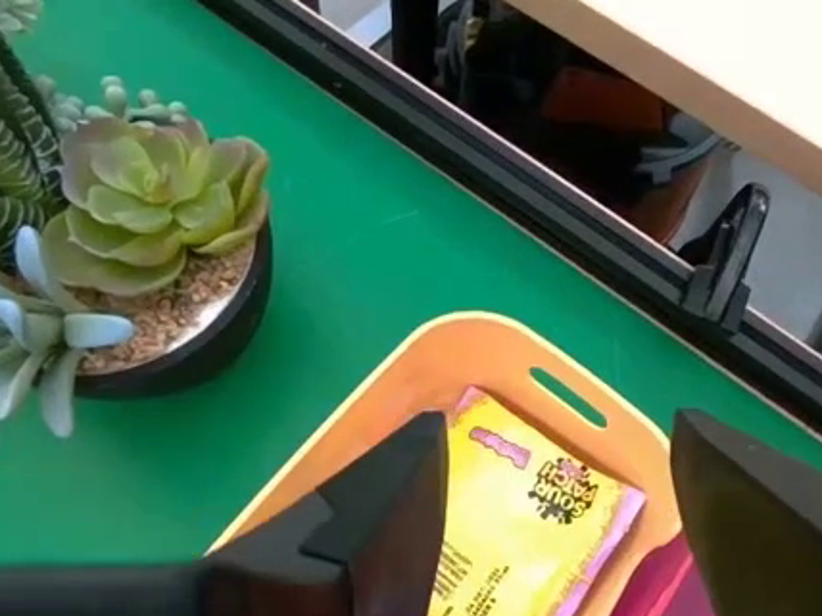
[request] how far is the yellow packet located at (x=519, y=547) away from the gripper tips
Reply in plain English.
[reply] The fingertips are 117 mm from the yellow packet located at (x=519, y=547).
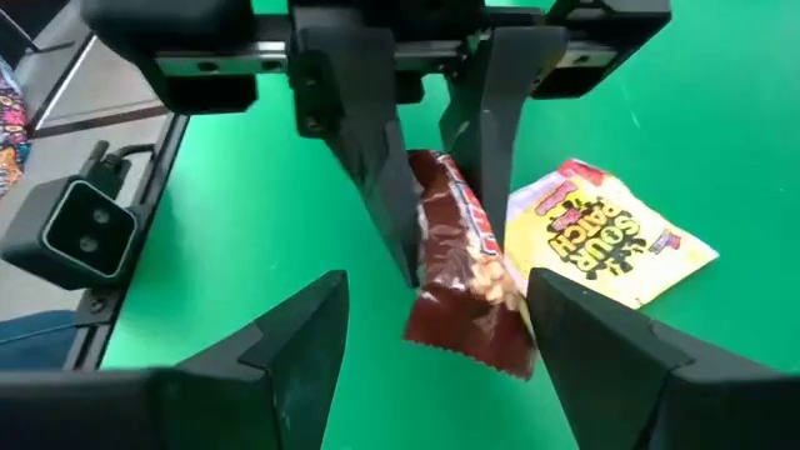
[request] how far is the yellow packet located at (x=606, y=245) away from the gripper tips
Reply in plain English.
[reply] The fingertips are 114 mm from the yellow packet located at (x=606, y=245).
